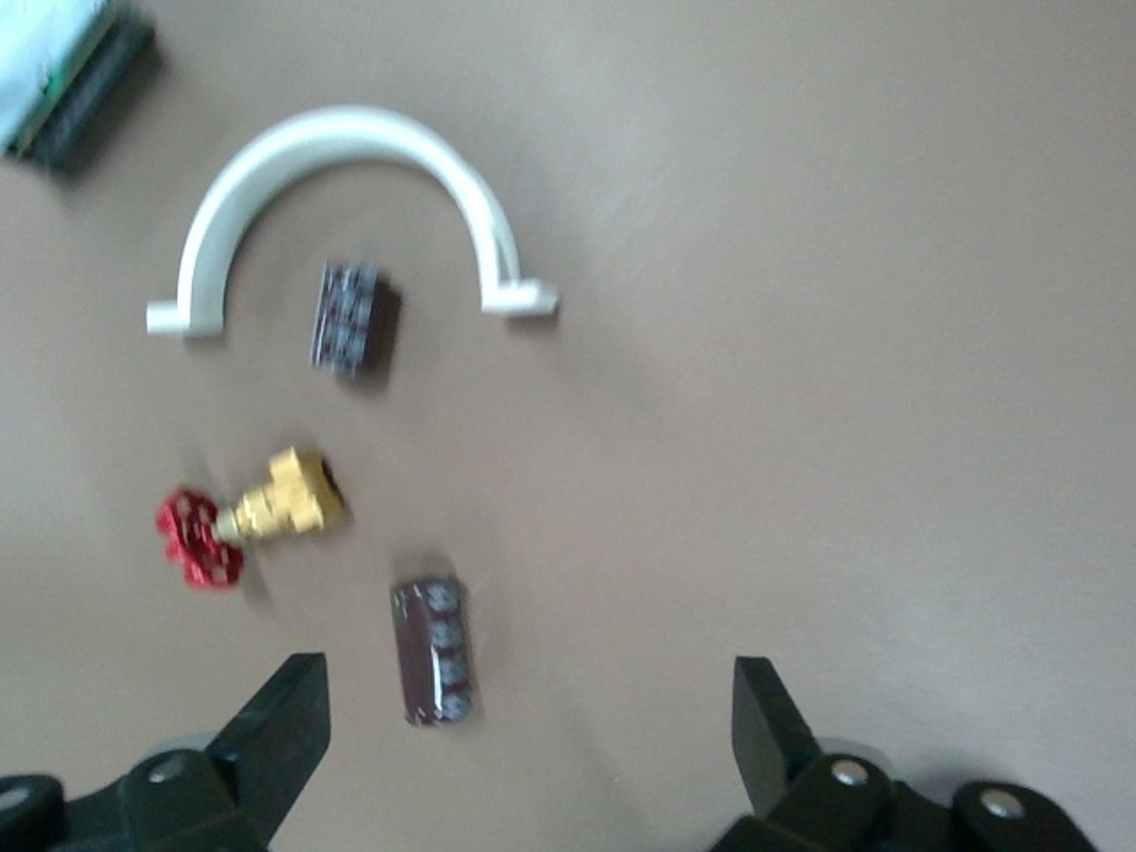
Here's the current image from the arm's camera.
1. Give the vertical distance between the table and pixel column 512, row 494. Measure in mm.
0 millimeters
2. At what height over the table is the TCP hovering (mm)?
148 millimeters
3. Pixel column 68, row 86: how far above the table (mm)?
28 millimeters
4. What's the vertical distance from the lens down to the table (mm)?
306 millimeters
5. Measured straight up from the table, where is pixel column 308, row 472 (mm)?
17 millimeters
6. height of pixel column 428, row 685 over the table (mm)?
22 millimeters
